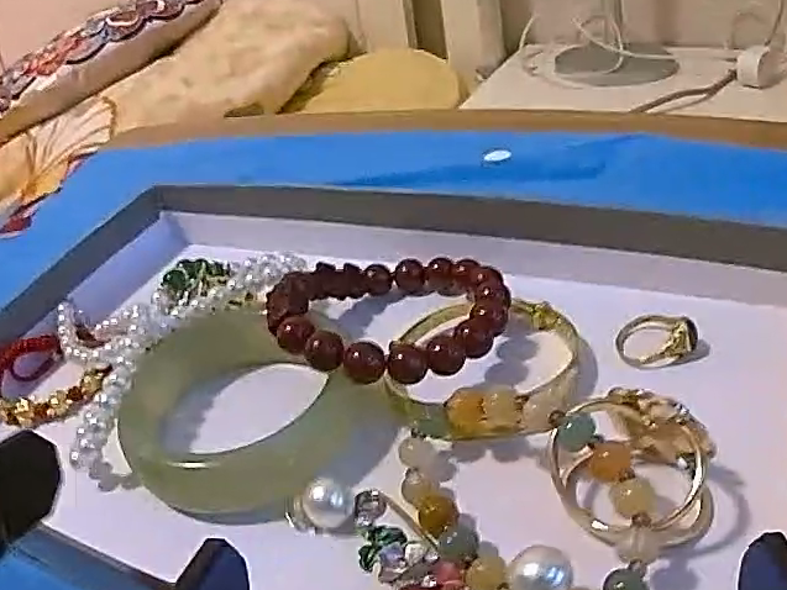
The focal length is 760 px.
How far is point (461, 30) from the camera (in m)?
0.983
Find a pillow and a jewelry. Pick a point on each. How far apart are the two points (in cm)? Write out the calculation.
Pillow: at (124, 37), depth ≈ 82.2 cm
Jewelry: at (680, 333), depth ≈ 22.7 cm
Offset in the image plane ≈ 66.0 cm
Depth offset = 82.2 - 22.7 = 59.5 cm
Straight-line distance = √(offset in the image plane² + depth offset²) = √(66.0² + 59.5²) = 88.9 cm
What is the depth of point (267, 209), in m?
0.301
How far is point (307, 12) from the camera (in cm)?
98.1
